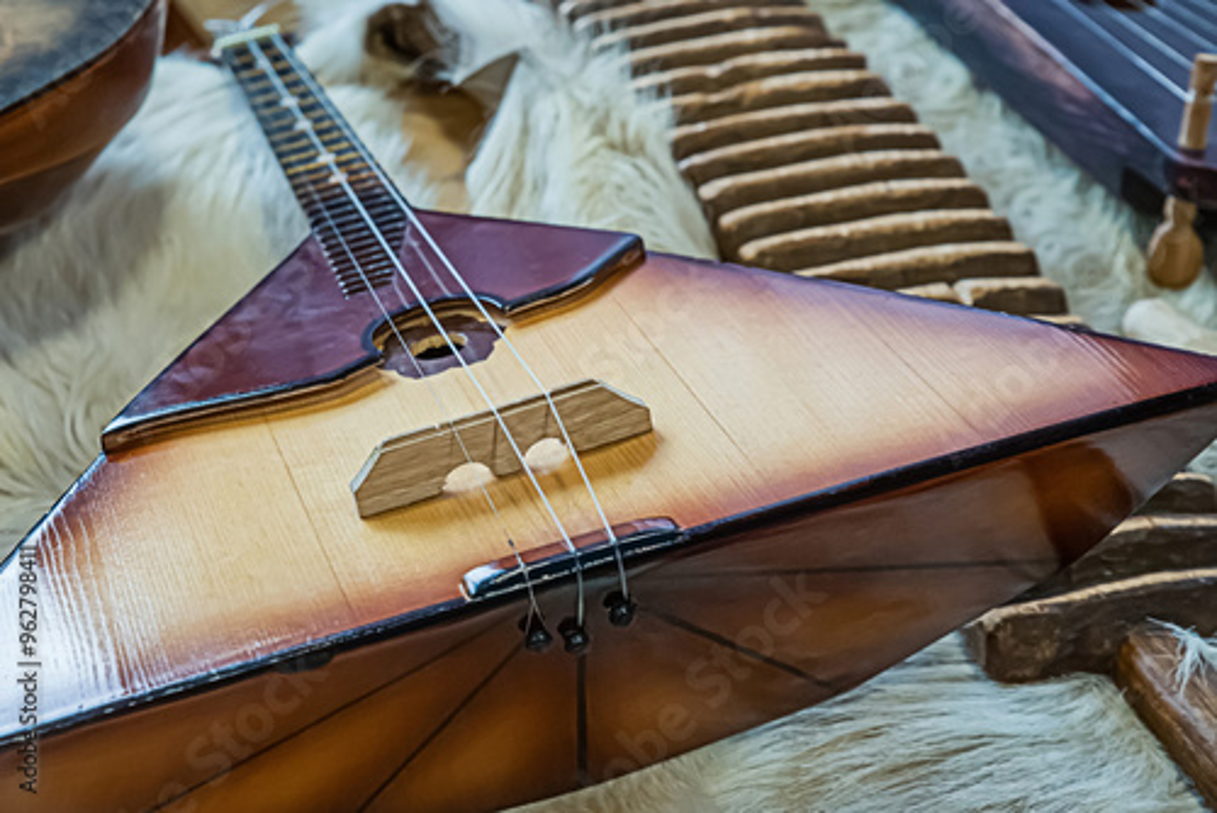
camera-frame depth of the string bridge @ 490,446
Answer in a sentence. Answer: The depth is 86.8 centimeters.
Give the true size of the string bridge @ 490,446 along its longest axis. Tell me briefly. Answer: Maybe 11.4 centimeters.
